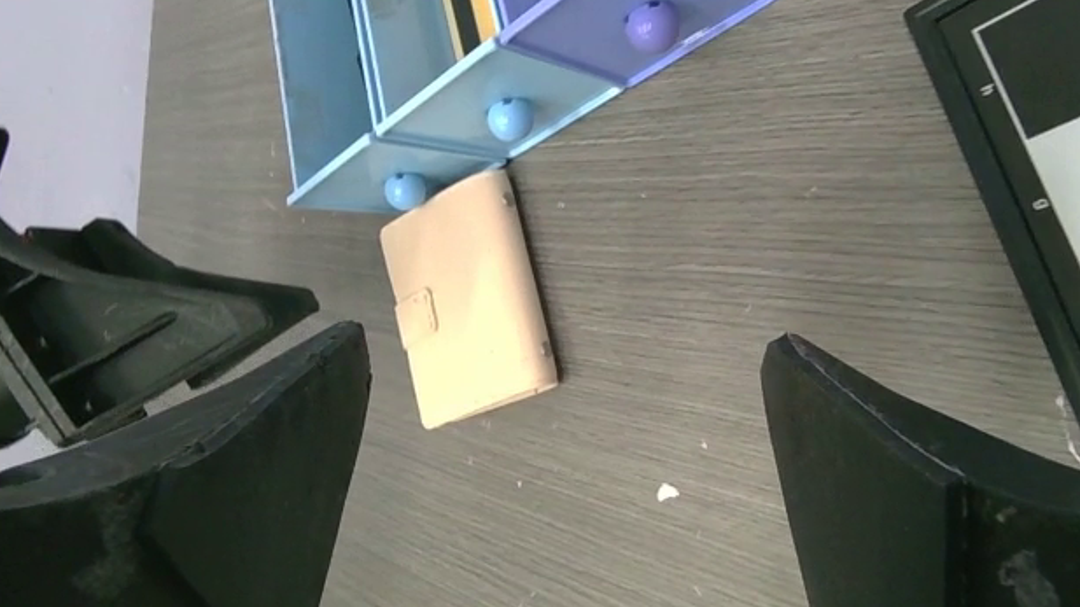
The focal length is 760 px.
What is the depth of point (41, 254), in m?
0.290
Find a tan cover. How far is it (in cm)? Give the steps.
Location: (469, 319)
Edges: (439, 192), (492, 408)
Span in pixels = √((492 - 439)² + (408 - 192)²) = 222 px
Actual span ≈ 10.5 cm
Depth = focal length · actual span / span in pixels = 760 · 10.5 / 222 = 35.9 cm
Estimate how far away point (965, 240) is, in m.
0.234
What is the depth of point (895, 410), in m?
0.098
